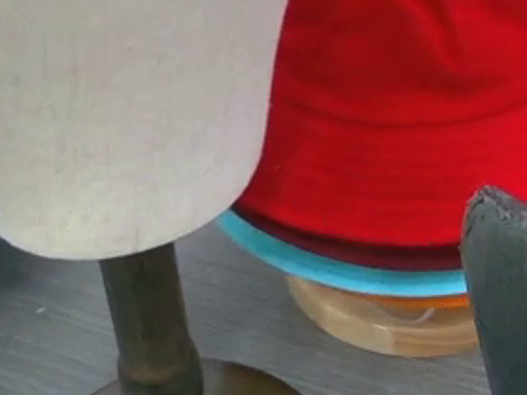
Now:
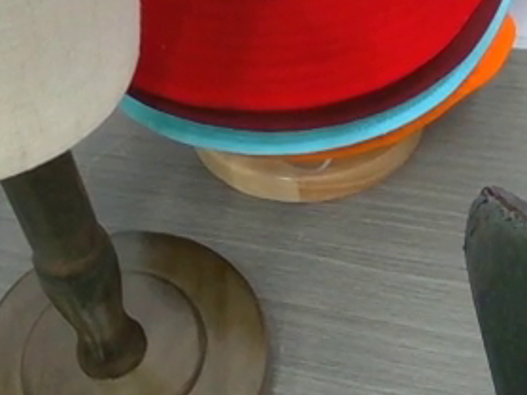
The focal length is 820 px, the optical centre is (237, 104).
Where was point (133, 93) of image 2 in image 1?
[239, 208]
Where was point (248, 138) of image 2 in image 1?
[349, 273]
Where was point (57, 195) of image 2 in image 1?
[155, 295]
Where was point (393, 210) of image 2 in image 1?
hidden
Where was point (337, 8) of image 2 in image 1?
[457, 147]
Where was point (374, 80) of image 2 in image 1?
hidden
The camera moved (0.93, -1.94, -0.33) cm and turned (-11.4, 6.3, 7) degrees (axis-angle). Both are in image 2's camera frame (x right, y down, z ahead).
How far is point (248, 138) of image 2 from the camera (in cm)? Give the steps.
Same point in image 1: (349, 273)
Lens distortion: small
With the camera's turn undone = (349, 273) rotated by (11.4, -6.3, -7) degrees = (266, 98)
Parallax in y = 98 - 138 = -40 px
Pixels from centre = 98 - 104 = -6 px
Depth = (focal length * move down - pixels from centre * move ahead) / parallax = (820 * (-1.94) - (-6) * (-0.33)) / (-40) = (-1590.8 - 1.98) / (-40) = -1592.78 / (-40) = 39.8 cm
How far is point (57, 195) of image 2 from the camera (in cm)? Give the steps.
Same point in image 1: (155, 295)
Lens distortion: small
With the camera's turn undone = (155, 295) rotated by (11.4, -6.3, -7) degrees = (80, 144)
Parallax in y = 144 - 195 = -51 px
Pixels from centre = 144 - 104 = 40 px
Depth = (focal length * move down - pixels from centre * move ahead) / parallax = (820 * (-1.94) - 40 * (-0.33)) / (-51) = (-1590.8 - (-13.2)) / (-51) = -1577.6 / (-51) = 30.9 cm
